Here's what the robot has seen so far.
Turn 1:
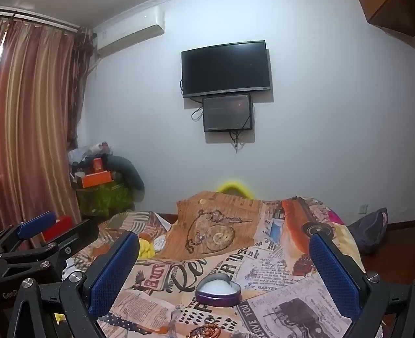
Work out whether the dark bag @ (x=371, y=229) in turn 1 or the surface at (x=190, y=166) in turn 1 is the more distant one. The farther one is the surface at (x=190, y=166) in turn 1.
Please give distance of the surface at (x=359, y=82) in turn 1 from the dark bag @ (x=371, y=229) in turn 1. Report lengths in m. Roughly 1.2 m.
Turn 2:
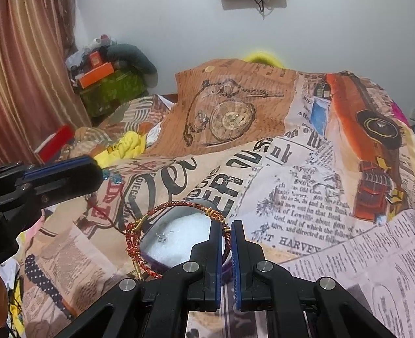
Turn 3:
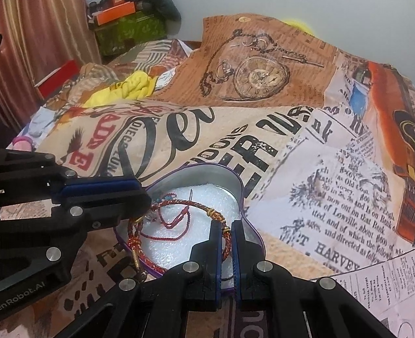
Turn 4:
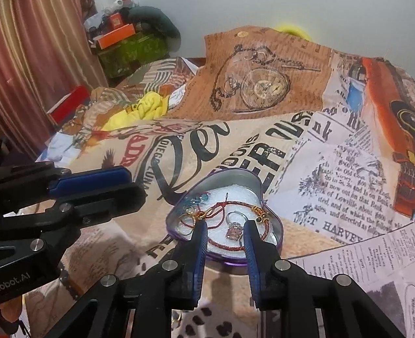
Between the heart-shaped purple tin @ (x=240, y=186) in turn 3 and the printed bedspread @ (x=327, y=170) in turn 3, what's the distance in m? approx 0.1 m
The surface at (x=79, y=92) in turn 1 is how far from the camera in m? Somewhere near 1.9 m.
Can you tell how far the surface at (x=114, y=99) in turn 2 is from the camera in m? 1.2 m.
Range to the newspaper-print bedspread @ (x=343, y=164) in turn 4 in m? Estimated at 0.2 m.
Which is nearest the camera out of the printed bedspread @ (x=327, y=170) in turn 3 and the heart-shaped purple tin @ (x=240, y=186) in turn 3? The heart-shaped purple tin sits closer.
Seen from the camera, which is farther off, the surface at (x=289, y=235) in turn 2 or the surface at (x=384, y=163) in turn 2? The farther one is the surface at (x=384, y=163) in turn 2.
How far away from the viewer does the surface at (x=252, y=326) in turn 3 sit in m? 0.1 m from the camera.
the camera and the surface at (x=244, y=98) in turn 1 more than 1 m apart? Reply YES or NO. YES
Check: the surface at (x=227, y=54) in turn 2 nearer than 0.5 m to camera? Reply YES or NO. NO
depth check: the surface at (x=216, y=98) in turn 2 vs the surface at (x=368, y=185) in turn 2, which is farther The surface at (x=216, y=98) in turn 2 sits farther back.
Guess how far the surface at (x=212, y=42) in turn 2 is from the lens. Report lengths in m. 1.2 m from the camera.
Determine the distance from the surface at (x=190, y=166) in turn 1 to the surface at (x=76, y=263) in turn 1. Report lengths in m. Approximately 1.3 m.
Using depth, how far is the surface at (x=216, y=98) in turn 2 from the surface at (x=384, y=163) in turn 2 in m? Just about 0.5 m.
